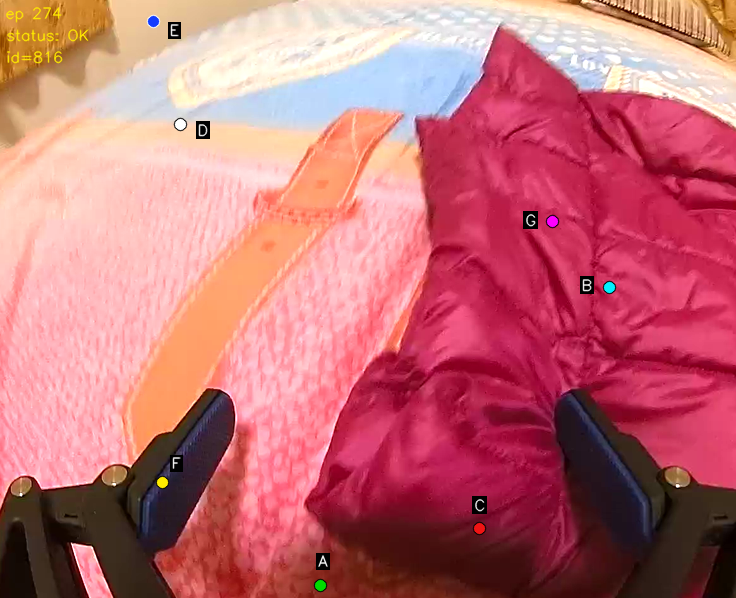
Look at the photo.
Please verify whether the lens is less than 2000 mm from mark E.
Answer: yes
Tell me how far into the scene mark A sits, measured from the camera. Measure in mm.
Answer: about 88 mm
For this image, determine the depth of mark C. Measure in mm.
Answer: about 72 mm
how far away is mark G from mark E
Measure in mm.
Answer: about 1799 mm
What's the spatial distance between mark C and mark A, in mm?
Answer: about 51 mm
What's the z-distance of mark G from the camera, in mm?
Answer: about 128 mm
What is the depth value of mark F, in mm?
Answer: about 66 mm
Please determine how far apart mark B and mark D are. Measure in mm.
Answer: about 352 mm
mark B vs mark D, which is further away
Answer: mark D
